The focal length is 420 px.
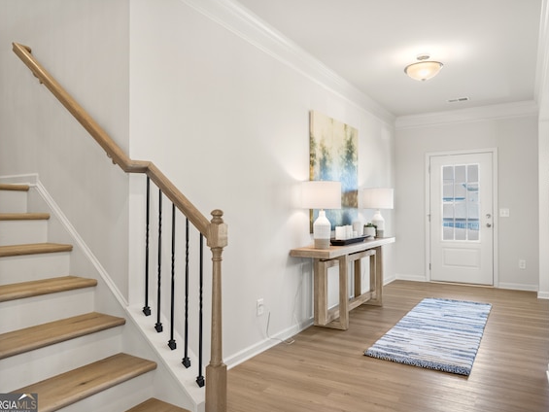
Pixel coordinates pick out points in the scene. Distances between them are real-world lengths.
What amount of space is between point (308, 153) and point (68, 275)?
2.42m

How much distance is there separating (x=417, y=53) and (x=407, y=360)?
9.31 ft

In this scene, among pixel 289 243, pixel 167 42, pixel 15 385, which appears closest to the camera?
pixel 15 385

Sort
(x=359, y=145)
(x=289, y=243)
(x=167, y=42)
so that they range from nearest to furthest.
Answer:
(x=167, y=42) < (x=289, y=243) < (x=359, y=145)

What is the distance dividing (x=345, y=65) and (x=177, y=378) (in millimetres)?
3495

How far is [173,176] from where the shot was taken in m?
2.65

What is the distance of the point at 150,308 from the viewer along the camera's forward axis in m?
2.43

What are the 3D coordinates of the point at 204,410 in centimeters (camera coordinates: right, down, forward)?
(-35, 103, 211)

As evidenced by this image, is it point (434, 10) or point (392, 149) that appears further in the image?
point (392, 149)

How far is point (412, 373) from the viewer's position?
2.91 m

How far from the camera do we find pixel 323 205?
12.6 feet

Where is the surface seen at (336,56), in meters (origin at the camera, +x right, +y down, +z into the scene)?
(0.62, -1.49, 4.15)

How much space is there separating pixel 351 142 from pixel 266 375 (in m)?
3.11

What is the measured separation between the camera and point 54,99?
2.77m

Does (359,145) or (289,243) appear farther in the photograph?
(359,145)

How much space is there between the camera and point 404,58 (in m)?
4.18

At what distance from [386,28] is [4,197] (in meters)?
3.17

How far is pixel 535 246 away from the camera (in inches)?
227

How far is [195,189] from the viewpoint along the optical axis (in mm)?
2800

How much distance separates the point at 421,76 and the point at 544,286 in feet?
10.9

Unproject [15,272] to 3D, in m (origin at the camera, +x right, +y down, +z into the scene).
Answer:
(-1.45, 0.37, 2.37)

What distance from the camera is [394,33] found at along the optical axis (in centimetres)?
358

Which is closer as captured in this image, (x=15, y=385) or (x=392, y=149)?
(x=15, y=385)
